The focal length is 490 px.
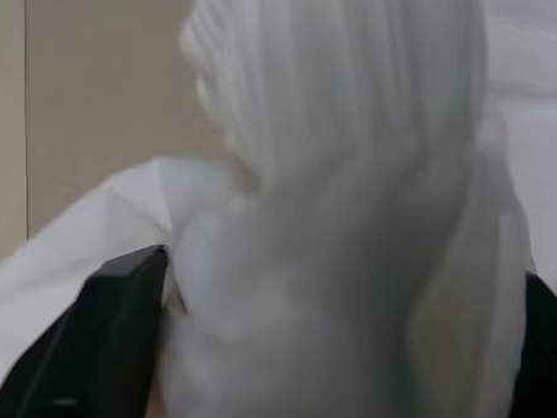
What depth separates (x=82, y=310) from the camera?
6.9cm

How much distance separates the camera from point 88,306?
0.228ft

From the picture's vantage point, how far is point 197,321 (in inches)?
3.19

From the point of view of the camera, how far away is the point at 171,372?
7.9cm

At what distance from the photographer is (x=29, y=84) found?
35.4 cm

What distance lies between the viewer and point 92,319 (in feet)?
0.22

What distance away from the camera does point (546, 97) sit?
20.6cm
